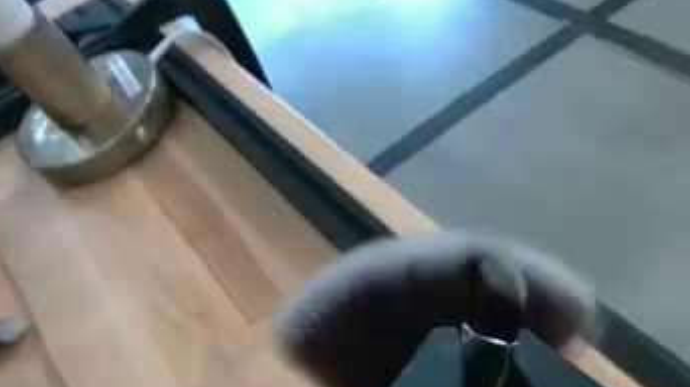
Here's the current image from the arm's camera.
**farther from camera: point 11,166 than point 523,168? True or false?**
False

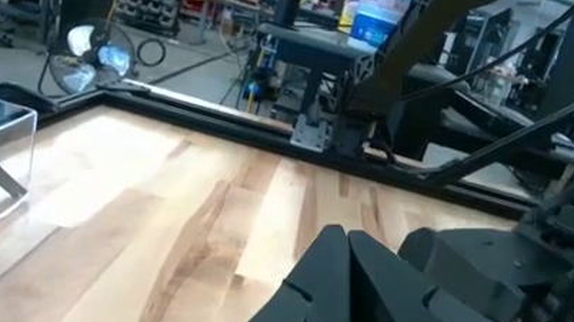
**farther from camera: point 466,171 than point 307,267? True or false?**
True

